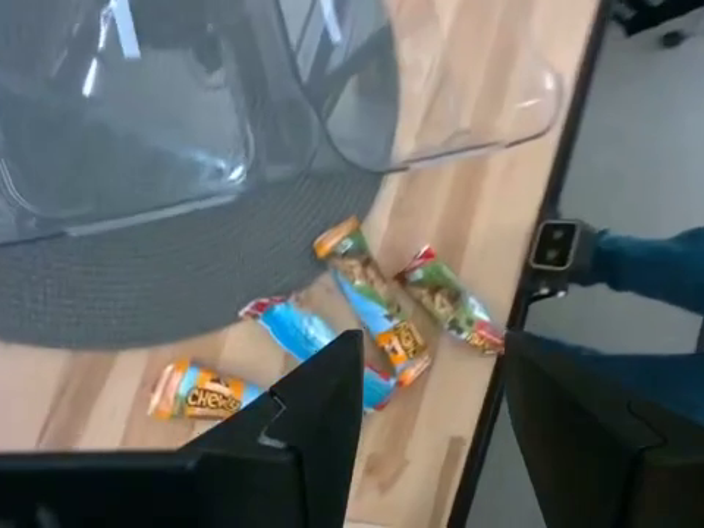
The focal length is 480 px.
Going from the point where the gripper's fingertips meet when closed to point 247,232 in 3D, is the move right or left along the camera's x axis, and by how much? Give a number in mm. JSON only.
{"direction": "left", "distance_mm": 90}

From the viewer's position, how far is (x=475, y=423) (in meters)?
0.41

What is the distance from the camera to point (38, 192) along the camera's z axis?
0.953ft

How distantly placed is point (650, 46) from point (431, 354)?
1746 millimetres

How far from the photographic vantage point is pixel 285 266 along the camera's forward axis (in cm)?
34.4

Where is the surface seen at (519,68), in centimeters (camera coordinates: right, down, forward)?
(14.8, -17.2, 40.7)

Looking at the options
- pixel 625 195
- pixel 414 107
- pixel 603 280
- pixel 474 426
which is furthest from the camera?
pixel 625 195

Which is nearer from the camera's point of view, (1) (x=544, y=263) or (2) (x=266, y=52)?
(2) (x=266, y=52)

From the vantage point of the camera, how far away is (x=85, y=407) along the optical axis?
307 mm

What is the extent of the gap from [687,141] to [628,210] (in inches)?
16.10

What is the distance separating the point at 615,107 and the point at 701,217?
61.9 centimetres

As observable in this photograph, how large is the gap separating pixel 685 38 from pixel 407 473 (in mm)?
1964

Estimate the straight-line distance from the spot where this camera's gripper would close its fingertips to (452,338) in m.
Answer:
0.30

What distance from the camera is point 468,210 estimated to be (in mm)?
397

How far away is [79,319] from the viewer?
0.990 ft

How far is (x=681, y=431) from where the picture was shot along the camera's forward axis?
0.06m

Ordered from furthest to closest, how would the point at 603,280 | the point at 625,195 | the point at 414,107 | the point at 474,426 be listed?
the point at 625,195
the point at 603,280
the point at 474,426
the point at 414,107

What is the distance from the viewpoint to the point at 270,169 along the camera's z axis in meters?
0.34

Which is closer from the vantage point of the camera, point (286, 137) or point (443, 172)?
point (286, 137)

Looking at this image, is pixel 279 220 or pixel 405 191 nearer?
pixel 279 220

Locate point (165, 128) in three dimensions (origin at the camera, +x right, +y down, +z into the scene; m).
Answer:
(-0.118, -0.086, 0.312)

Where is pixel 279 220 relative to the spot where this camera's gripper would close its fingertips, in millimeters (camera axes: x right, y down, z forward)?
(-70, -50, 233)

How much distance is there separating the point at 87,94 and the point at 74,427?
0.666ft

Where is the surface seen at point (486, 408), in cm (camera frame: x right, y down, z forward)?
(12.1, 13.0, 41.7)

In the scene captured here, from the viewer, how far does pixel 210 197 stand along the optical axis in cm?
32.4

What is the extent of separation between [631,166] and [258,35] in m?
1.64

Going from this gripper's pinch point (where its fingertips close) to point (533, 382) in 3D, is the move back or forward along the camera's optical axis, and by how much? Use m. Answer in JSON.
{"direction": "back", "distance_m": 0.025}
